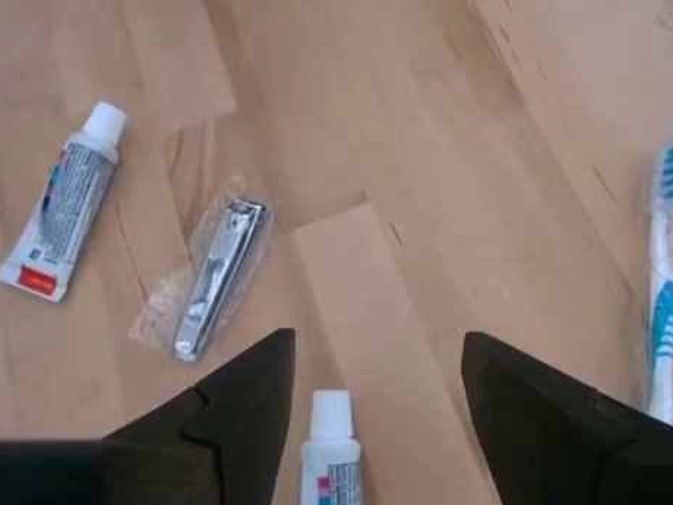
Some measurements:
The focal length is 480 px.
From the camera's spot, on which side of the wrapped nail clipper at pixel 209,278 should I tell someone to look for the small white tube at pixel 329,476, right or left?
right
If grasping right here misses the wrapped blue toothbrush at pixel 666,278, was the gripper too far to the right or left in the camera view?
left
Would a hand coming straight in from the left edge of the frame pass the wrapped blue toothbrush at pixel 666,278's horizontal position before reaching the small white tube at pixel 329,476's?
no
